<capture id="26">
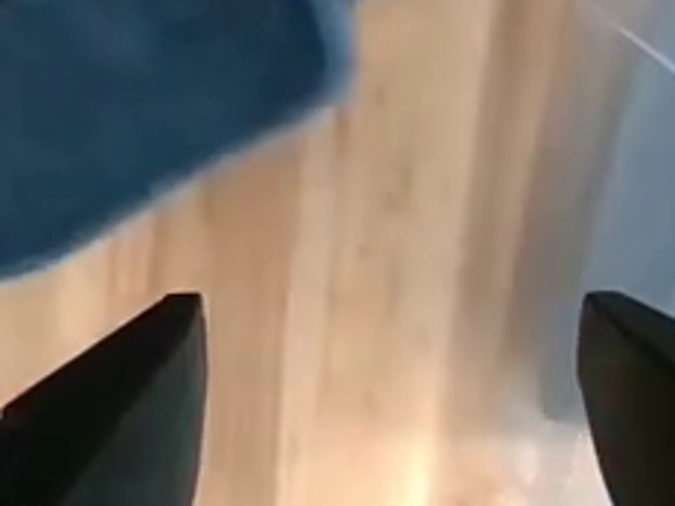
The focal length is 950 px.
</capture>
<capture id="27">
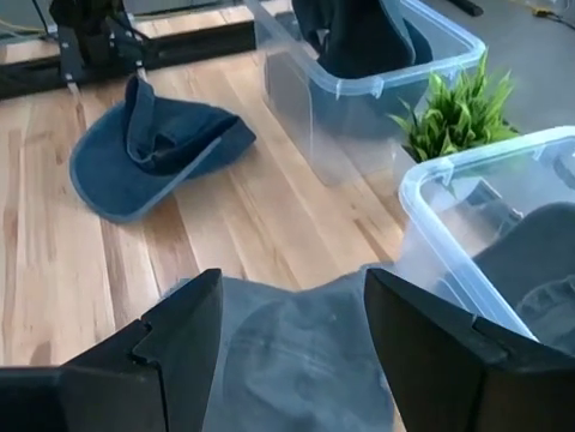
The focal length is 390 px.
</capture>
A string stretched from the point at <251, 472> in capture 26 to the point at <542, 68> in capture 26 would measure 7 inches.
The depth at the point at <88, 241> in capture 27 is 16 inches.
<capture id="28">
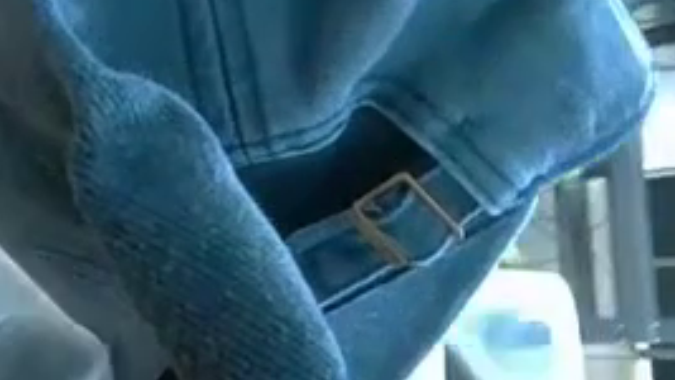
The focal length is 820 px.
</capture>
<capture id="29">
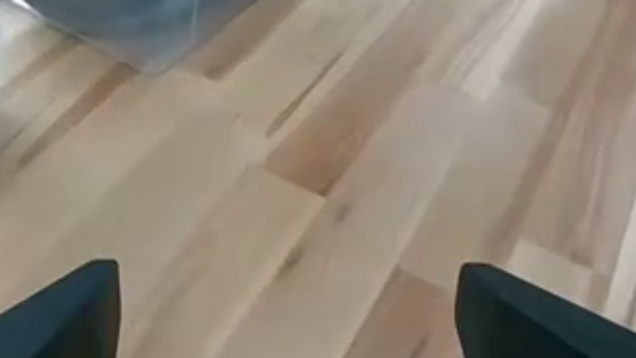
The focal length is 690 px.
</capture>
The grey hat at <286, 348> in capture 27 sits 11 inches from the camera.
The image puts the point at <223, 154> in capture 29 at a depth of 14 inches.
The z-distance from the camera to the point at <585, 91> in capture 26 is 12 inches.
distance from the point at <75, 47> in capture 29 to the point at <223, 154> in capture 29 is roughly 5 inches
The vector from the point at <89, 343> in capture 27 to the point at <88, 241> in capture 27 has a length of 5 inches.
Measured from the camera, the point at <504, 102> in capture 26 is 12 inches away.
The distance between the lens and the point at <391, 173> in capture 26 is 12 inches.
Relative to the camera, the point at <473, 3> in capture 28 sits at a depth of 6 inches.
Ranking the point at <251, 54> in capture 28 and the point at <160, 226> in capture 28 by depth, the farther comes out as the point at <251, 54> in capture 28.
